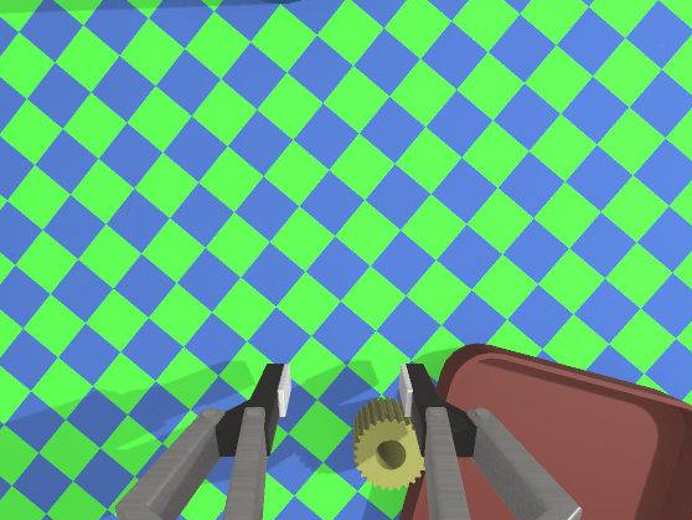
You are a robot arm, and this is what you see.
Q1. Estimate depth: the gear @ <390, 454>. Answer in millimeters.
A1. 161

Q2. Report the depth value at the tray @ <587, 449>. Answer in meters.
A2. 0.170

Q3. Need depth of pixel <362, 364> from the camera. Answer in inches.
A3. 6.8

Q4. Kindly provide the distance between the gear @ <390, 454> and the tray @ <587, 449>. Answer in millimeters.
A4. 92

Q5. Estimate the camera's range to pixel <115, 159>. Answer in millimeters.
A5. 169

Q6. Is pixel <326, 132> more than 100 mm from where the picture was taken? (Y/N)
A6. Y

